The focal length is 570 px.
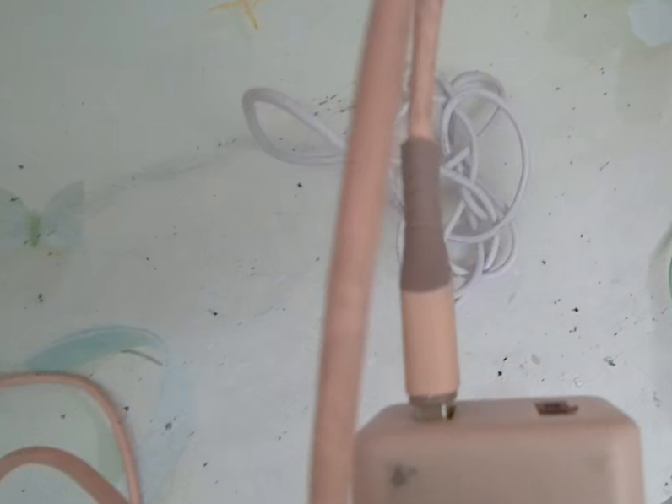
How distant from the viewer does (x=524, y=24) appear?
32.9 cm

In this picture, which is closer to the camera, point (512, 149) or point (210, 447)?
point (210, 447)

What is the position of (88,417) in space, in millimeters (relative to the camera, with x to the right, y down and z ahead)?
(-102, 70, 287)

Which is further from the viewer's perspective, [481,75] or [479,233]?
[481,75]

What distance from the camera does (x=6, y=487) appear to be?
28.1 cm

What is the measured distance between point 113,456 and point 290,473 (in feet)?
0.245

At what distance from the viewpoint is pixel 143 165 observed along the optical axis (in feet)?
1.059

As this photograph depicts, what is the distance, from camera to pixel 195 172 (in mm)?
319

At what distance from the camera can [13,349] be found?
300 mm

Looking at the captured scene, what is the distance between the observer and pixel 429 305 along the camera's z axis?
0.082 metres

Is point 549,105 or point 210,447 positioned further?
point 549,105

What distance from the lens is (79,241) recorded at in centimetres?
31.4

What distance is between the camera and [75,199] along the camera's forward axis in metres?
0.320

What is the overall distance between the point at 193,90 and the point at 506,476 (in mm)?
297

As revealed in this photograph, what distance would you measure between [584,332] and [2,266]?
27.3cm

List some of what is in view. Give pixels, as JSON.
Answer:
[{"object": "pink cable", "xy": [345, 222]}]

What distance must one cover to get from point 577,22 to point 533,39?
0.030 metres

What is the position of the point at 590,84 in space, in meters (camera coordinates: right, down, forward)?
(0.146, -0.092, 0.313)
